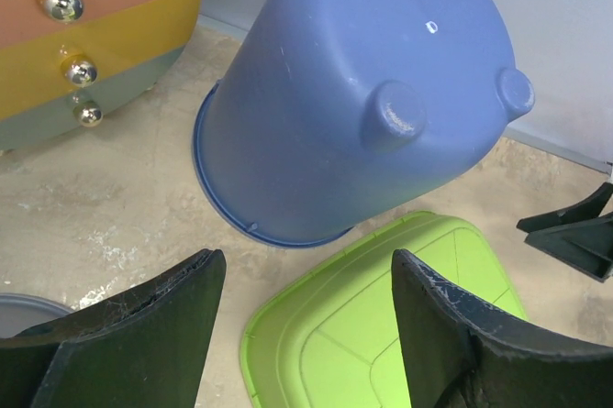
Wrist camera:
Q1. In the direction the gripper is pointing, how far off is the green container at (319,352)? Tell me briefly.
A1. About 5.5cm, forward only.

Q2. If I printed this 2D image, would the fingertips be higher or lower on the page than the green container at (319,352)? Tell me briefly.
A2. In the 2D image, the fingertips appear higher than the green container at (319,352).

